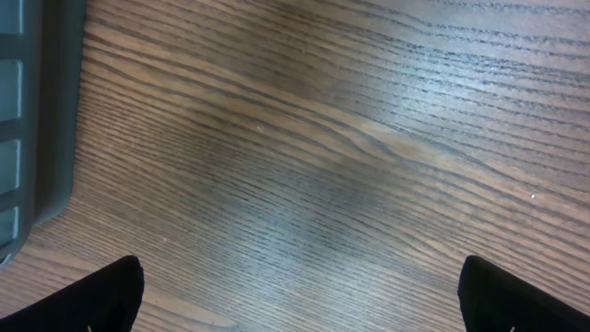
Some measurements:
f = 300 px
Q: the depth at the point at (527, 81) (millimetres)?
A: 145 mm or so.
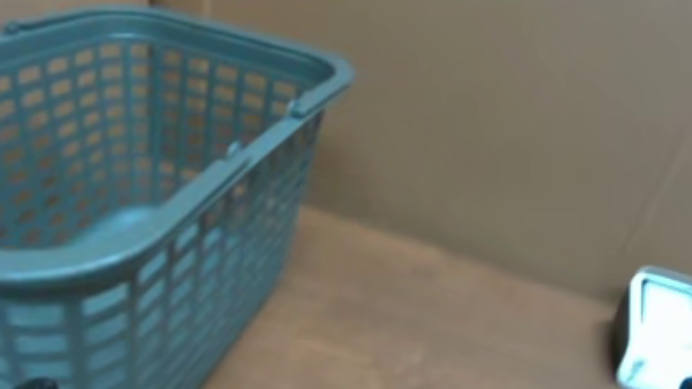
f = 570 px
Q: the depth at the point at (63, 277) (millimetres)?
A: 249 mm or so.
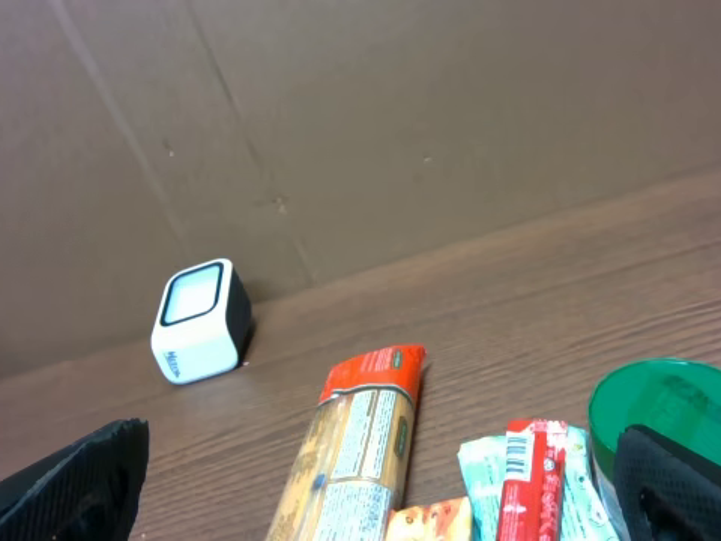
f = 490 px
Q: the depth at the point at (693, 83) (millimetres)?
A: 516 mm or so.
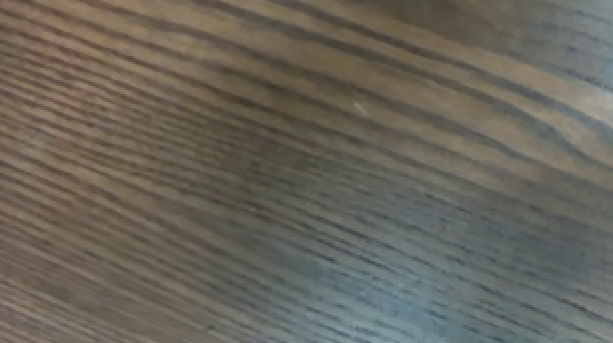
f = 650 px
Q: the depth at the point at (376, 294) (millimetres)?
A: 185 mm or so.
